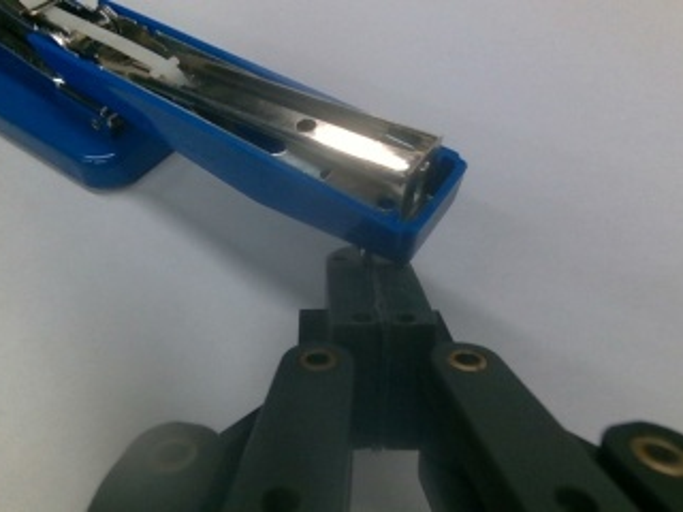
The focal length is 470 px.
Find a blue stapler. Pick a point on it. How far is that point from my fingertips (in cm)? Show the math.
Where the fingertips would meet: at (358, 282), depth ~ 11.2 cm
Blue stapler: at (109, 90), depth ~ 11.4 cm
Forward = object depth - fingertip depth = 11.4 - 11.2 = 0.2 cm
Right of the fingertips ~ -6.1 cm
Down from the fingertips ~ -4.7 cm
Distance = sqrt(forward**2 + right**2 + down**2) = sqrt(0.2**2 + (-6.1)**2 + (-4.7)**2) = 7.7 cm
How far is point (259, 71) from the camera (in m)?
0.112
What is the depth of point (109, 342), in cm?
10.9
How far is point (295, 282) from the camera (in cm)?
12.0
